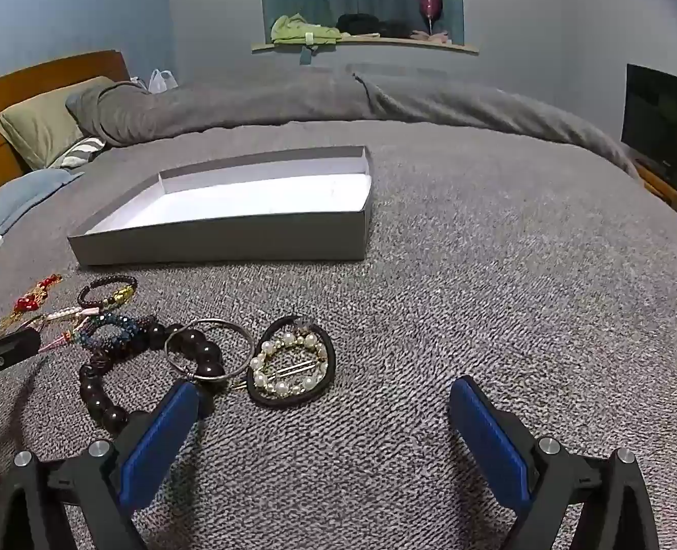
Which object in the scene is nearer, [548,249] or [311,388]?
[311,388]

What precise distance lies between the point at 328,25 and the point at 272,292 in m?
2.48

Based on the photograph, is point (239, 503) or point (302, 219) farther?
point (302, 219)

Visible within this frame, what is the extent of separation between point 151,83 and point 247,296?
88.51 inches

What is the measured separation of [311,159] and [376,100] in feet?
1.44

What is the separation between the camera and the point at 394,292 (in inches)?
7.16

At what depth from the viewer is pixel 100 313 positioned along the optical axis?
18.4 cm

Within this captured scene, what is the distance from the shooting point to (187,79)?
1.94 m

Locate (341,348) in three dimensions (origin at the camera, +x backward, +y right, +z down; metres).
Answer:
(-0.150, 0.001, 0.036)

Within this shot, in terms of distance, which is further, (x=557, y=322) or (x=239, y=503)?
(x=557, y=322)

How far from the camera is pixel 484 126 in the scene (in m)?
0.64

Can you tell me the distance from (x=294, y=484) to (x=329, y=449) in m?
0.02

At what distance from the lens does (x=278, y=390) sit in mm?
127

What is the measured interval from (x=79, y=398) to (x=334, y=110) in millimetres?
761

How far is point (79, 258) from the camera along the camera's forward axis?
24.0 cm

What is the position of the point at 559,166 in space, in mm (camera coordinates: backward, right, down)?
(-424, 386, -194)

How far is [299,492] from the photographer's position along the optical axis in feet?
0.31

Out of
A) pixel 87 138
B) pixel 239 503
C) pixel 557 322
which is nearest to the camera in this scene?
pixel 239 503

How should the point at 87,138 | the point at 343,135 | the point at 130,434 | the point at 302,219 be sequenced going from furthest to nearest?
the point at 87,138
the point at 343,135
the point at 302,219
the point at 130,434

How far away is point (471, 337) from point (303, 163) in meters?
0.29

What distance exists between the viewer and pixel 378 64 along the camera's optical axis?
44.40 inches

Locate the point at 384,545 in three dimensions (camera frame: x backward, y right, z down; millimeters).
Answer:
(-78, 18, 93)

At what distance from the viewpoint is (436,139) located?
1.719ft
